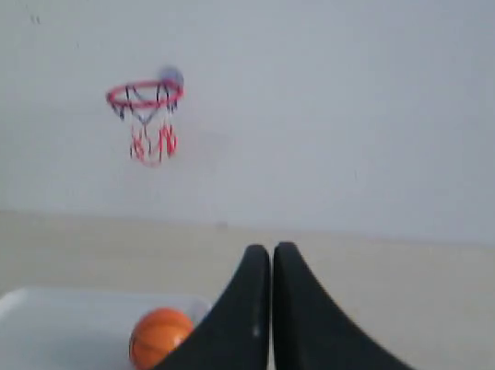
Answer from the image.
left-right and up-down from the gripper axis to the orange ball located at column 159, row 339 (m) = 0.10 left, then 0.22 down
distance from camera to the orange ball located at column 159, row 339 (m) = 0.41
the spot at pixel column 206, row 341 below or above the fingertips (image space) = below
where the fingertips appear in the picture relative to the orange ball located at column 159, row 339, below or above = above
